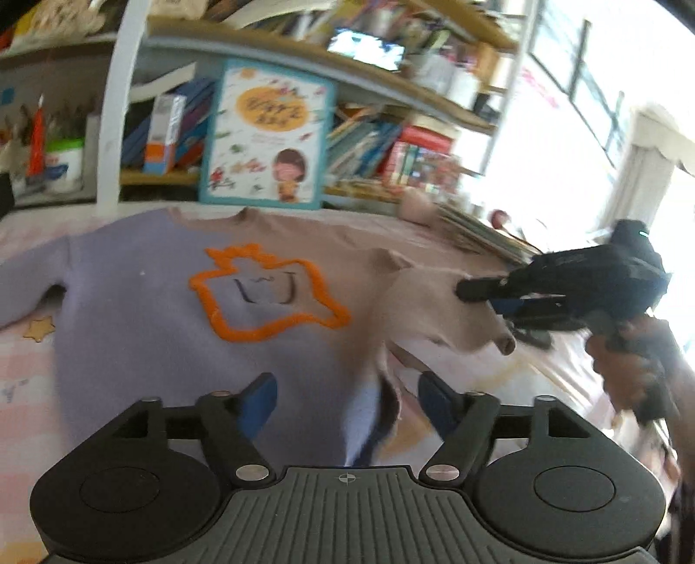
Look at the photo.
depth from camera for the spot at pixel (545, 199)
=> roughly 166.4cm
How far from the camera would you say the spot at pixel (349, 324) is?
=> roughly 29.9cm
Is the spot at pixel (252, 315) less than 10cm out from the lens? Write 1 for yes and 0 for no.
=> 0
